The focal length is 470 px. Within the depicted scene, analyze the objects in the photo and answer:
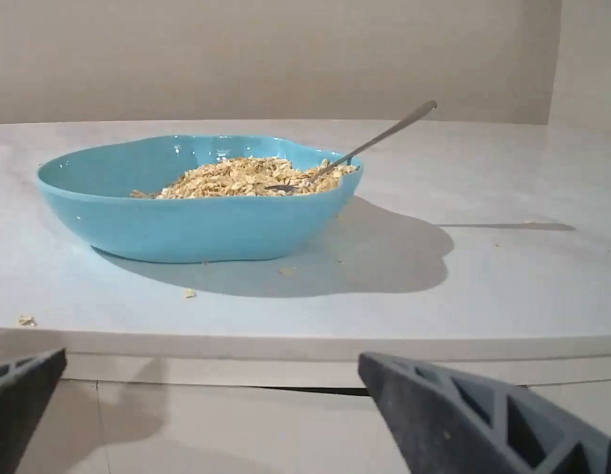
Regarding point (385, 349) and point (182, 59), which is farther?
point (182, 59)

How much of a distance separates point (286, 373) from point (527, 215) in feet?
0.955

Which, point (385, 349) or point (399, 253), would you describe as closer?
point (385, 349)

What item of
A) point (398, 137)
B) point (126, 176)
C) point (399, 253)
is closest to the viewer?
point (399, 253)

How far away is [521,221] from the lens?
400 mm

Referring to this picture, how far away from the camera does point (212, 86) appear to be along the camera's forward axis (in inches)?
43.13

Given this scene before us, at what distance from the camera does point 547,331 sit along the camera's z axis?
0.776 feet

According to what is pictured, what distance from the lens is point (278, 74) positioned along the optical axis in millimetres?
1111

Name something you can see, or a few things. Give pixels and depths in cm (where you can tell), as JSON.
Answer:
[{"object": "spoon", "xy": [409, 120]}, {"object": "blue bowl", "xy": [195, 223], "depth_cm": 25.1}]

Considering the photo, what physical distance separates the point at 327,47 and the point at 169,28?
379 mm

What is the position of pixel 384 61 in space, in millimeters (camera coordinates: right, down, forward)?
(199, -427, 1139)

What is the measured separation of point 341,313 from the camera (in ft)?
0.793

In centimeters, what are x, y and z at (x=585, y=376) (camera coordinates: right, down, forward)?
(14.8, 7.2, 24.3)

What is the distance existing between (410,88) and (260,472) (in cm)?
110.2

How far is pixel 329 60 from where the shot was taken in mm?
1119

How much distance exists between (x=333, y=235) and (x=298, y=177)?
6.2cm

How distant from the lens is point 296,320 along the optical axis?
0.231m

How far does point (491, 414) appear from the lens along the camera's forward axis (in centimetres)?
8.1
